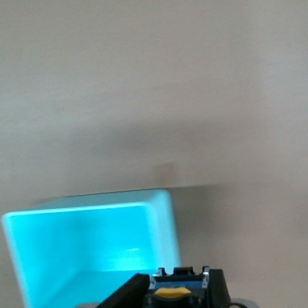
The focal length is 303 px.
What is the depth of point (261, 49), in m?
0.28
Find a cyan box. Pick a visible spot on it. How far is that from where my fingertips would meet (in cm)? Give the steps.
Where the fingertips would meet: at (177, 286), depth: about 16.4 cm
Cyan box: at (90, 248), depth: about 35.5 cm
Forward = object depth - fingertip depth = 35.5 - 16.4 = 19.1 cm
Right of the fingertips: about -11.5 cm
Down from the fingertips: about 2.8 cm
Distance = sqrt(forward^2 + right^2 + down^2) = sqrt(19.1^2 + (-11.5)^2 + 2.8^2) = 22.5 cm
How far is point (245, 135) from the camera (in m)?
0.30
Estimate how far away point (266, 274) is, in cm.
32.7
